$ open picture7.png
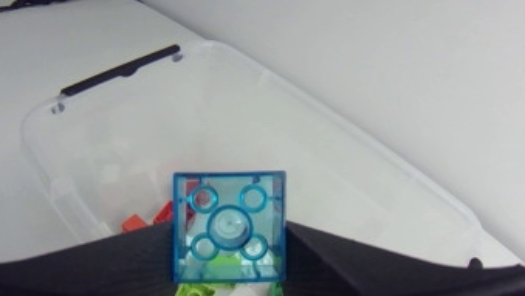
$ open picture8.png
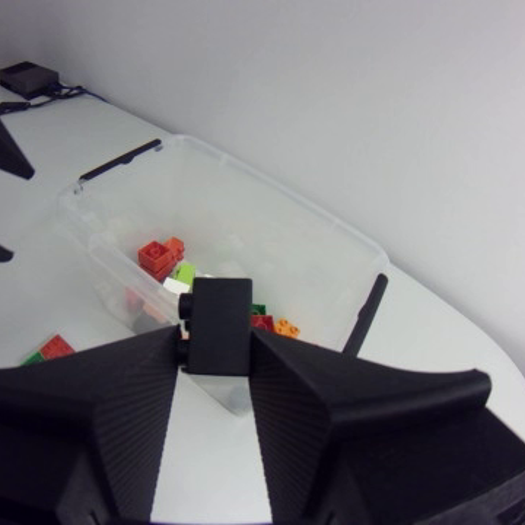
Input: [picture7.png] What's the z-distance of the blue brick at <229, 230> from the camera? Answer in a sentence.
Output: The photo places the blue brick at <229, 230> at a depth of 9.2 centimetres.
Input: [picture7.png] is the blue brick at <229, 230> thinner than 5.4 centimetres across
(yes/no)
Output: yes
